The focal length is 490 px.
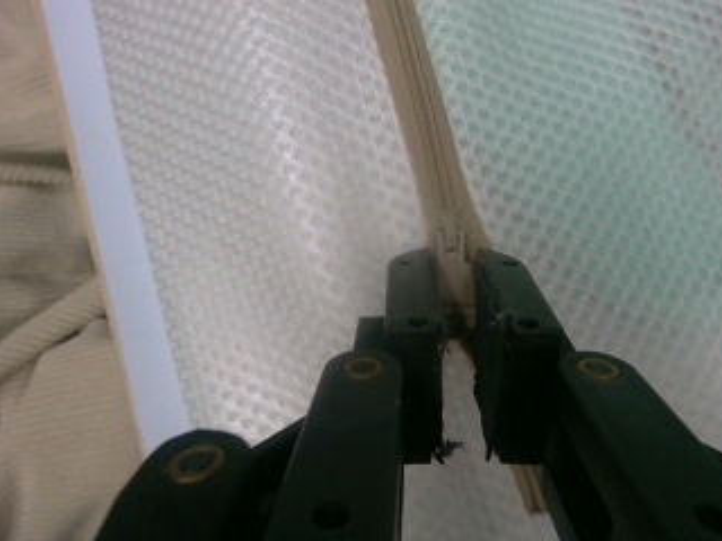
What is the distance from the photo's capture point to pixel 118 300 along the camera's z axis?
0.447 ft

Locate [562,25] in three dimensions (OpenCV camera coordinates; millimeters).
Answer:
(60, -73, 141)

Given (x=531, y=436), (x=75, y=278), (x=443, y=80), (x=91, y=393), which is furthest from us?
(x=75, y=278)

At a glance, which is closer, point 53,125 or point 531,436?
point 531,436

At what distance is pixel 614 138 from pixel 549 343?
0.308ft

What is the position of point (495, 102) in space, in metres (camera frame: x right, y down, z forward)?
(0.039, -0.049, 0.139)

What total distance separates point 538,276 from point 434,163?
0.044m

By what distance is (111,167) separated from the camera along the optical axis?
0.465 ft

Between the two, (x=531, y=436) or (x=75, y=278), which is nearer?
(x=531, y=436)

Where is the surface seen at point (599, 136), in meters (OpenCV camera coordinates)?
(0.069, -0.039, 0.136)

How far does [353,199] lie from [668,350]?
0.096 metres

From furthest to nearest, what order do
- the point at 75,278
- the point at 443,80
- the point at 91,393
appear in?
the point at 75,278
the point at 91,393
the point at 443,80

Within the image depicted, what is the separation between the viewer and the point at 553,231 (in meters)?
0.134

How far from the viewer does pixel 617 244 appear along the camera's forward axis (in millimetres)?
132

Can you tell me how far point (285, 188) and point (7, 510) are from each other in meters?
0.173

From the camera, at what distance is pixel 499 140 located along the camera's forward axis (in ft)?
0.451

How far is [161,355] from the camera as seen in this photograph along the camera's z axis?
0.134 meters

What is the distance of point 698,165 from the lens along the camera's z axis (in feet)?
0.438

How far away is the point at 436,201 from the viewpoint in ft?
0.379

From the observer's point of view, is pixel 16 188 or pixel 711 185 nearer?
pixel 711 185

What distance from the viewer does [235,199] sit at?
13.9 centimetres

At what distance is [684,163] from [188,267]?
0.143m

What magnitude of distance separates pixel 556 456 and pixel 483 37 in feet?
0.394
